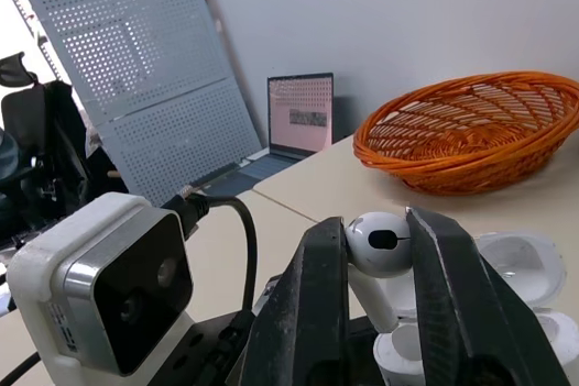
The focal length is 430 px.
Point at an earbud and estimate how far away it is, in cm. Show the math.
Location: (377, 235)
Opposite edges: (375, 212), (380, 278)
Apparent span = √((380 − 375)² + (278 − 212)²) = 66 px
Actual span ≈ 1.5 cm
Distance from the camera = focal length × actual span ÷ apparent span = 430 × 1.5 ÷ 66 = 9.8 cm
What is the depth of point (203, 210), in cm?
19.0
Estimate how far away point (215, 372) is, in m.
0.146
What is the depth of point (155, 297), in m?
0.145
